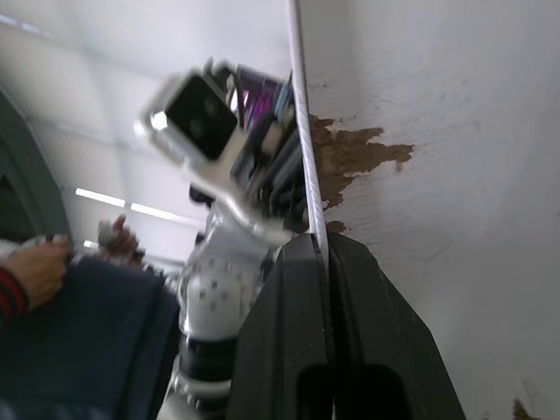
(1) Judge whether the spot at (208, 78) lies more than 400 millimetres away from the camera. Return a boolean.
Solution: false
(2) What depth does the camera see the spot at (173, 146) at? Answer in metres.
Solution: 0.211 metres
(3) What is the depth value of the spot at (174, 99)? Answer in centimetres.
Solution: 20.6 centimetres
